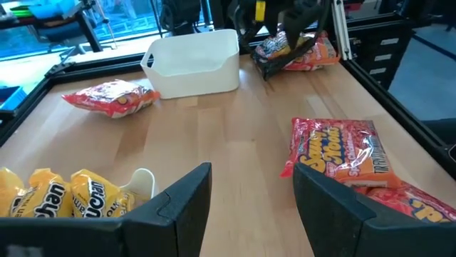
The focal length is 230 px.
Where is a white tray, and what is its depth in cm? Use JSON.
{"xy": [195, 56], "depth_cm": 55.6}
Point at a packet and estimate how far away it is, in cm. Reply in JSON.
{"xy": [335, 145], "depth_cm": 29.2}
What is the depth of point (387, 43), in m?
0.613
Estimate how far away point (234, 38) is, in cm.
51.5
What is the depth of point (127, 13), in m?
2.872
